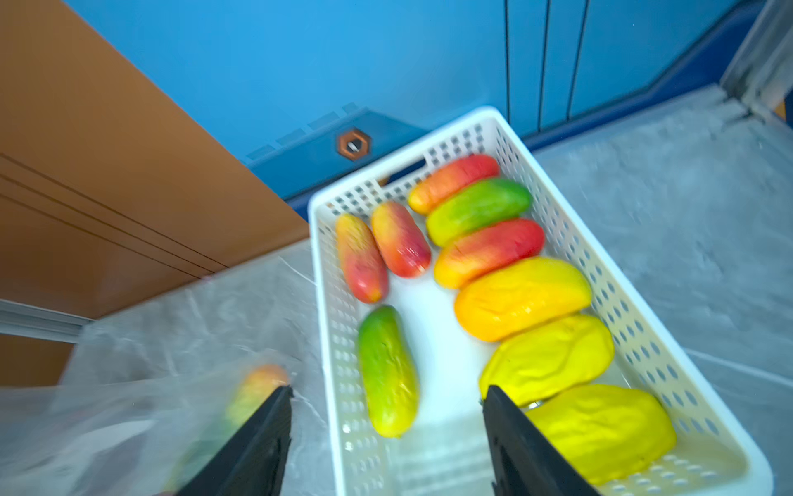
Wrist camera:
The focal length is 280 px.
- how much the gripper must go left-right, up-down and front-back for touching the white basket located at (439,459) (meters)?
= right by 0.047, down by 0.206 and forward by 0.091
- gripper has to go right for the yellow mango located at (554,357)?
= Yes.
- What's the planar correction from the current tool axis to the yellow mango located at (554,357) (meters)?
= right by 0.137 and down by 0.095
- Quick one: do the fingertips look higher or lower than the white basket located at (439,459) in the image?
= Higher.
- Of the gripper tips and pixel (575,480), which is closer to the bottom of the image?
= Pixel (575,480).
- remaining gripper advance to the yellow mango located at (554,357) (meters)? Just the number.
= 0.106
